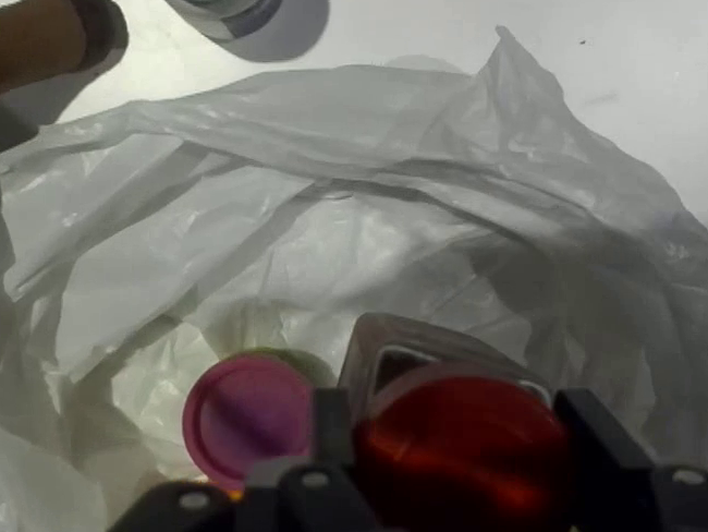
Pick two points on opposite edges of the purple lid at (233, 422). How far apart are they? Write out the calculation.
Actual span ≈ 5.1 cm
Opposite edges: (187, 447), (309, 383)
Apparent span = sqrt((309 - 187)^2 + (447 - 383)^2) = 138 px
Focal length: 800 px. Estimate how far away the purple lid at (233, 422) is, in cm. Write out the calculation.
Distance = focal length * actual span / apparent span = 800 * 5.1 / 138 = 29.6 cm
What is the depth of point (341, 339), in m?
0.33
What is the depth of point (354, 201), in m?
0.32
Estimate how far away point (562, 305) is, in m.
0.33
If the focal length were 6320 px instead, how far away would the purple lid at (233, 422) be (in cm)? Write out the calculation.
Distance = focal length * actual span / apparent span = 6320 * 5.1 / 138 = 233.6 cm
